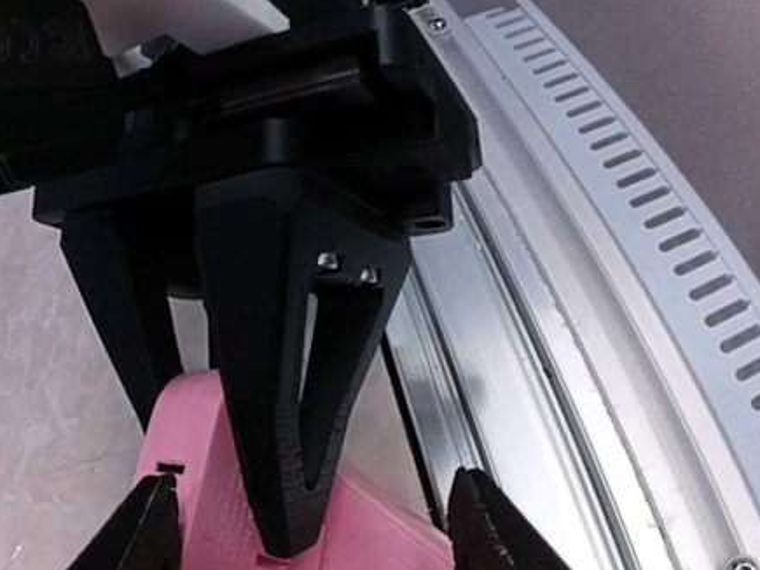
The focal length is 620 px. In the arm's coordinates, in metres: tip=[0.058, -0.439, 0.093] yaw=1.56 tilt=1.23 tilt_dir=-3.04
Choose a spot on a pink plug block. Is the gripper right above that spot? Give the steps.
Pink plug block: at (380, 560)
Where the gripper would land: (376, 546)
Offset right in the image ≈ 0.000 m
Offset up in the image ≈ -0.004 m
Image right, in the arm's axes = (cos(yaw), sin(yaw)) = (cos(1.56), sin(1.56)) = (0.011, 1.000)
Image up, in the arm's axes = (-sin(yaw), cos(yaw)) = (-1.000, 0.011)
Move = offset right × image right + offset up × image up = 0.000 × (0.011, 1.000) + (-0.004) × (-1.000, 0.011) = (0.004, 0.000) m
Target = tip + move = (0.058, -0.439) + (0.004, 0.000) = (0.062, -0.439) m
Length of the move = √(0.004² + 0.000²) = 0.004 m
Lined up (within 0.02 m)? 0.004 < 0.02, so yes
